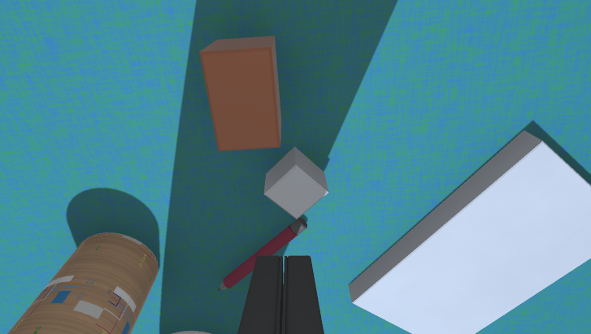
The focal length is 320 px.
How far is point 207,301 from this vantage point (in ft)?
0.990

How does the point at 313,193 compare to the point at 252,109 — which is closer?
the point at 252,109

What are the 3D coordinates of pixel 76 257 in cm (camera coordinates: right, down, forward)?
(-16.1, 6.6, 23.4)

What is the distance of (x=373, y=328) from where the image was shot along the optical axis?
32.7cm

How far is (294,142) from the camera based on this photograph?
228 mm

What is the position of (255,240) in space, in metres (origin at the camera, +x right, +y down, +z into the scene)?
(-0.033, 0.062, 0.269)

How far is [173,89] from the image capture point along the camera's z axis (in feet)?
0.682

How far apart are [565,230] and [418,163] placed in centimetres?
12.4

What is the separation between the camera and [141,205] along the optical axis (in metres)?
0.249

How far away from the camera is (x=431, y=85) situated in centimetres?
21.1

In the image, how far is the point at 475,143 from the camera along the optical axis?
0.232 meters

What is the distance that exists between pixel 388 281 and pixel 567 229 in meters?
0.138

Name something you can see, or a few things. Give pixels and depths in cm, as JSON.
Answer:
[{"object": "block", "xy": [295, 184], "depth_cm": 20.8}, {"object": "can", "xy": [84, 306], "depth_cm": 19.9}, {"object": "box", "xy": [490, 246], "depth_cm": 25.1}, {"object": "pen", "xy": [264, 250], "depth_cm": 26.3}]

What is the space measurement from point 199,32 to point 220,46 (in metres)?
0.039

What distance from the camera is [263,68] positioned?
0.512 ft

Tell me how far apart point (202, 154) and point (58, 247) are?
0.509ft
